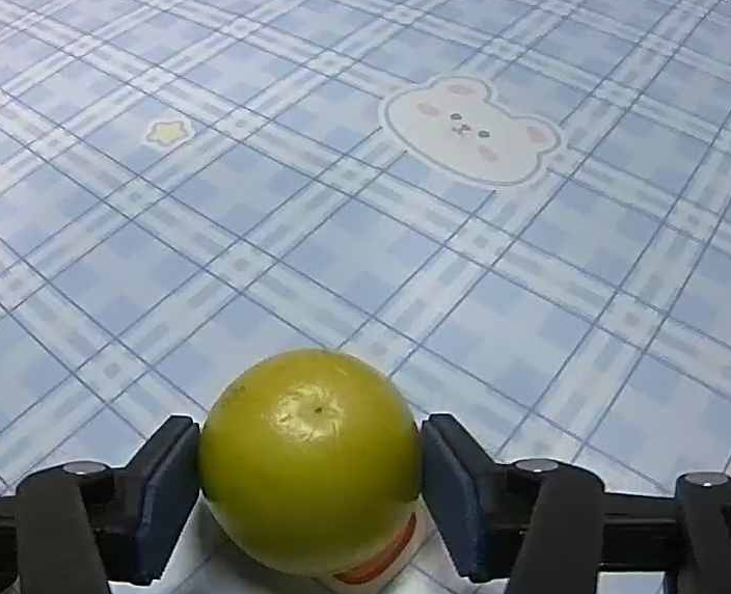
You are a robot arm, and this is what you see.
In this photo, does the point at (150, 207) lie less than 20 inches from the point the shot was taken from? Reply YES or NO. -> YES.
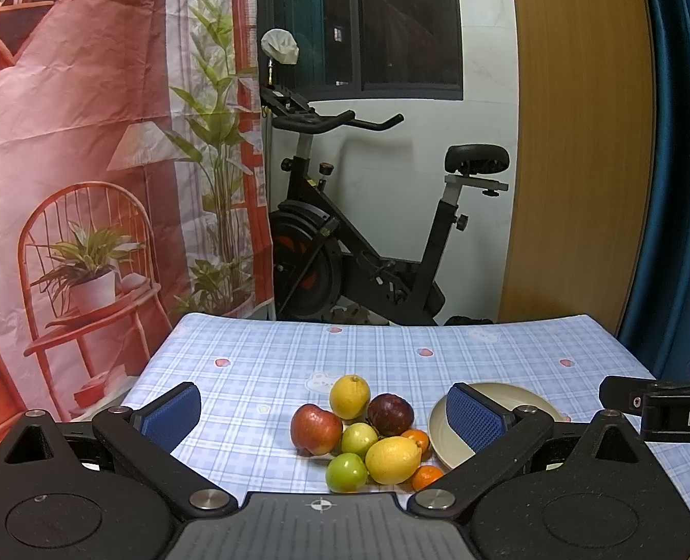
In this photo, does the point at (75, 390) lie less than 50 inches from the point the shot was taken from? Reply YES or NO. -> YES.
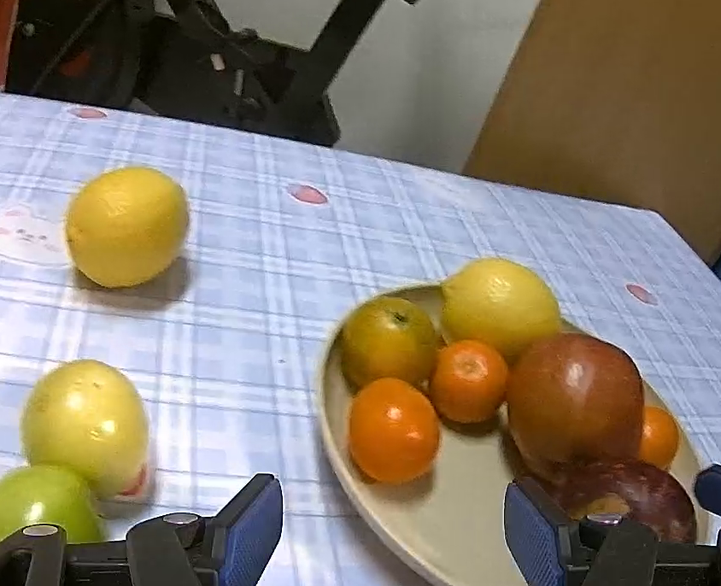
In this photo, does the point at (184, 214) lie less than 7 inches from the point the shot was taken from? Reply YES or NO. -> NO.
